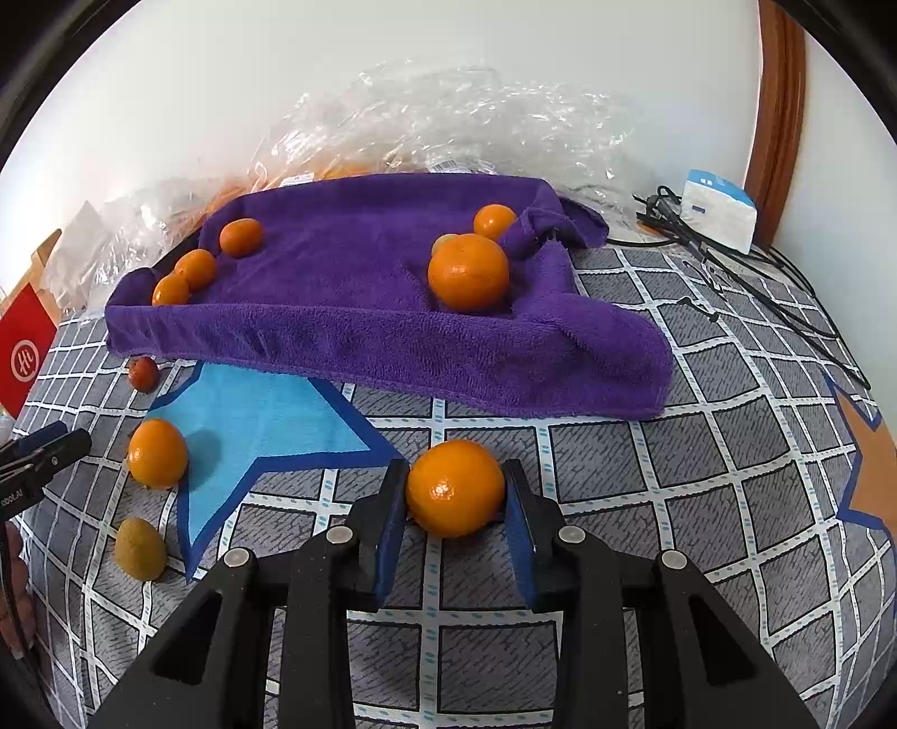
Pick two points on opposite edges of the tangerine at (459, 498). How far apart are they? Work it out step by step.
Real size ≈ 3.0 cm
Opposite edges: (433, 446), (476, 532)
Size in the image = √((476 − 433)² + (532 − 446)²) = 96 px
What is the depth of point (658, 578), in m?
0.06
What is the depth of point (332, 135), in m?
0.32
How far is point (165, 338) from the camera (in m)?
0.16
